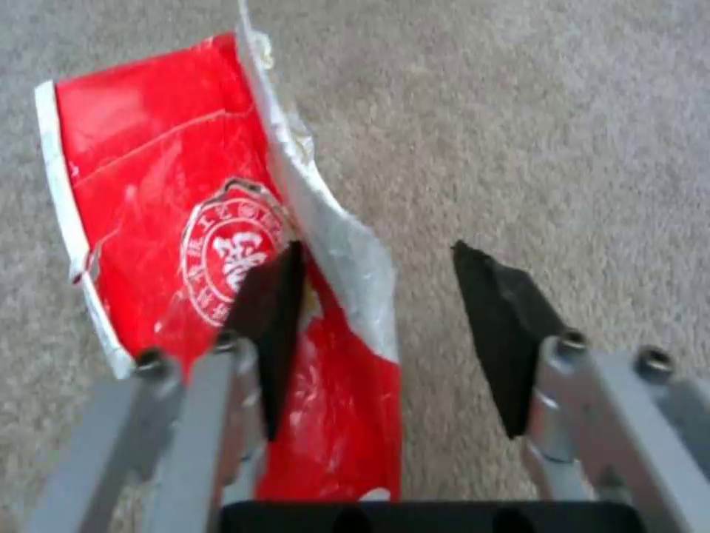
Q: distance between the surface at (285,343) and the surface at (112,38), in cm? Number only.
Answer: 18.0
Q: distance between the surface at (220,89) and the surface at (50,230), in cm? Number only.
Answer: 8.0
Q: distance between the surface at (276,298) and the surface at (177,227), in cm? Number only.
Answer: 5.0
Is the surface at (177,227) more remote from the camera than the surface at (555,342)? Reply YES or NO.
Answer: YES
What's the range from the camera to the surface at (276,298), in cm? Number only.
Answer: 9.3
Does the surface at (220,89) fall at a range of less than 28cm from the camera? Reply YES or NO.
Answer: YES
Say the depth of the surface at (50,230). [cm] Number only.
Answer: 14.0
